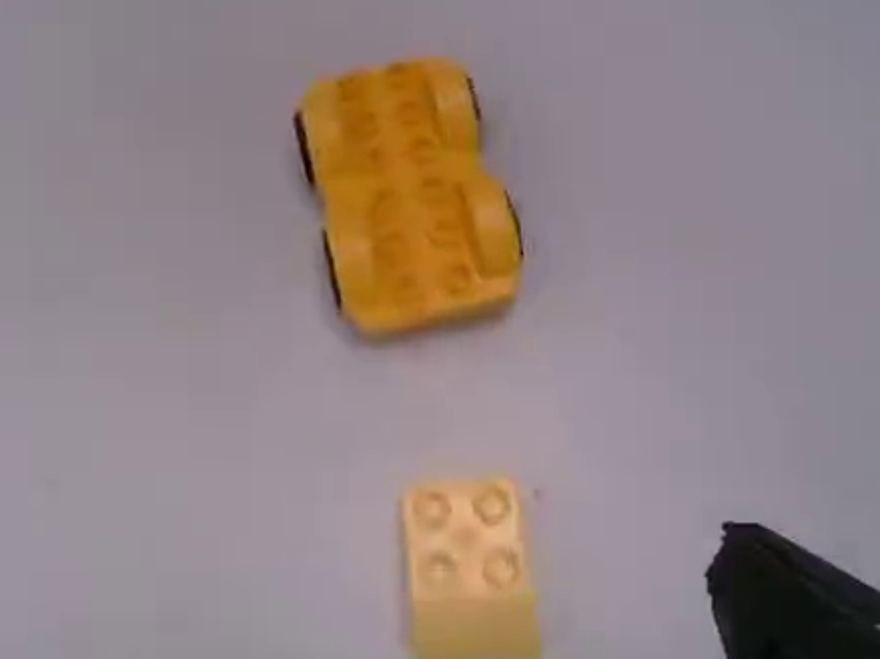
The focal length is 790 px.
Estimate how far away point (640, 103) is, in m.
0.278
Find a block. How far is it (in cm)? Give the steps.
Pixel: (474, 573)
Opposite edges: (405, 578), (529, 572)
Size in pixels = sqrt((529 - 405)^2 + (578 - 572)^2) = 124 px
Actual size: about 3.3 cm
Depth = focal length * actual size / size in pixels = 790 * 3.3 / 124 = 21.0 cm
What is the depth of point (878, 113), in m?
0.264
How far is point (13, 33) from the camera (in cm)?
33.0
